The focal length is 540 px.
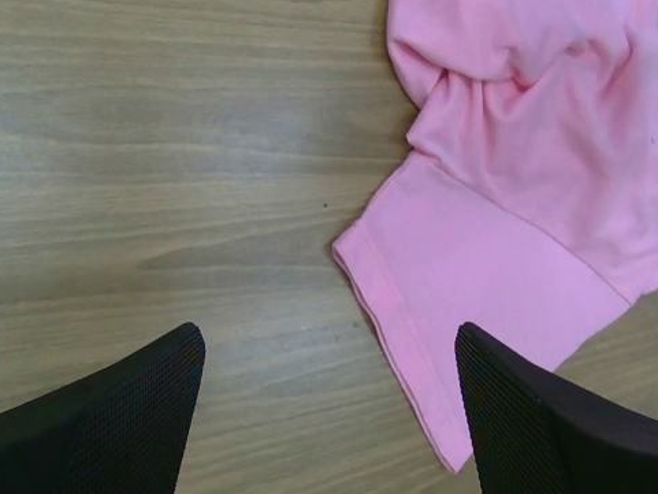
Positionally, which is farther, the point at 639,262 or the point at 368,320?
the point at 639,262

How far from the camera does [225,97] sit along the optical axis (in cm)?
26.2

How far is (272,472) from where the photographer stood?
0.279 meters

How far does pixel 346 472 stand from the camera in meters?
0.299

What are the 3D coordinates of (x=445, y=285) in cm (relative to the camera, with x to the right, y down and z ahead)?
(7.1, 2.3, 32.3)

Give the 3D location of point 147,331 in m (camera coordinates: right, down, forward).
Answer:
(-0.084, 0.040, 0.250)

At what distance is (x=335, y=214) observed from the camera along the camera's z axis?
0.950 feet

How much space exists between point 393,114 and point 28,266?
198mm

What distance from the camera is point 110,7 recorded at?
0.782 ft

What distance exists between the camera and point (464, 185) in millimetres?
326

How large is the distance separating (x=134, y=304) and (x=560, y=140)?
10.48 inches

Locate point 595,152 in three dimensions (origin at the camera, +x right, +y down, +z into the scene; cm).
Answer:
(17.3, -6.1, 34.2)

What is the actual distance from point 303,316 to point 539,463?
0.205 metres

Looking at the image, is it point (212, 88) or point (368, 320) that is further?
point (368, 320)

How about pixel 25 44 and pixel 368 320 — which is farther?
pixel 368 320

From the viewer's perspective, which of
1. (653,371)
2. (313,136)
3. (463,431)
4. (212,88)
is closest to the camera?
(212,88)

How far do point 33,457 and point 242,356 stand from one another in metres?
0.200

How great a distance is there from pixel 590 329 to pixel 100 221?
33.4 cm

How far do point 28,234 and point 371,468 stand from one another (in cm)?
21.7

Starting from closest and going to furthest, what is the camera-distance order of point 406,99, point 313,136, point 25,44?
1. point 25,44
2. point 313,136
3. point 406,99

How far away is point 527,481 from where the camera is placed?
3.56 inches

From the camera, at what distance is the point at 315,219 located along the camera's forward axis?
0.935 ft

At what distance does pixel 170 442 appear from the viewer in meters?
0.123
